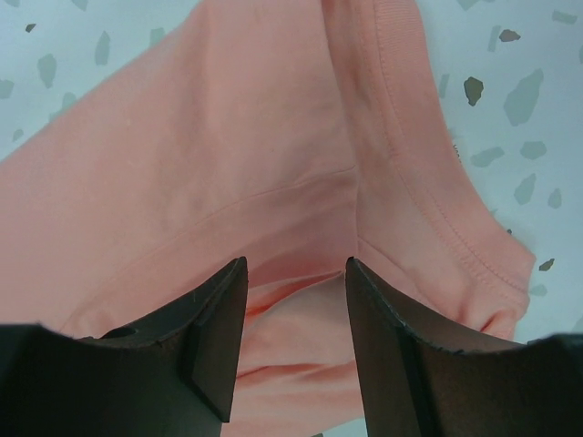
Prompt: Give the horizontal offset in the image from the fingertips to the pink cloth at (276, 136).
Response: Left by 0.010 meters.

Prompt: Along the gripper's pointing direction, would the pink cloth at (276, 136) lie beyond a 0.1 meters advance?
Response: No.

